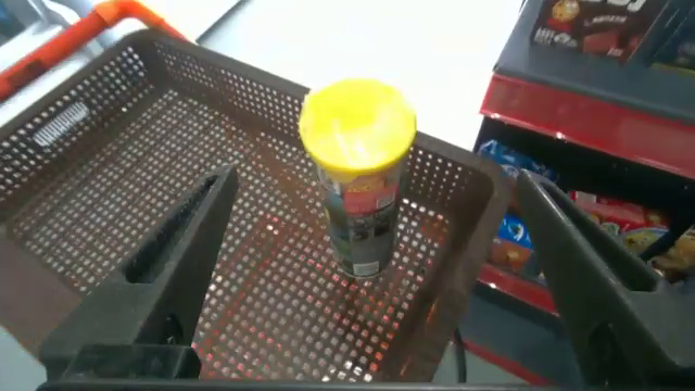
Point [407, 205] lies at roughly 0.424 m from the camera.
The actual distance between the basket near [196, 85] and point [659, 105] is close to 0.507 m.
Along the camera's viewing axis, the basket near [196, 85] is 0.478 m out.
The scene depth at point [124, 340] is 0.066 m.
The estimated depth of point [487, 175] from the camera is 0.345 m.
Compared with point [630, 341], point [659, 105] is farther from the lens by 0.222 m.
